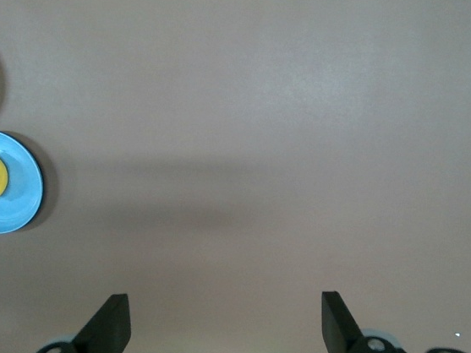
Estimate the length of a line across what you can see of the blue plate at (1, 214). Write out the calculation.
Real size: about 18.3 cm
Opposite edges: (9, 136), (9, 231)
Size in pixels = 231 - 136 = 95 px
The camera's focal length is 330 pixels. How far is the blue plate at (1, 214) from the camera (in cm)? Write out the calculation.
Distance = focal length * real size / size in pixels = 330 * 18.3 / 95 = 63.6 cm
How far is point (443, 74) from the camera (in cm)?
55.8
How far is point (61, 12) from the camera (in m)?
0.564
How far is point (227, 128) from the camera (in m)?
0.590
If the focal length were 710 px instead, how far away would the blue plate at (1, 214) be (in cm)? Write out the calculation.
Distance = focal length * real size / size in pixels = 710 * 18.3 / 95 = 136.8 cm
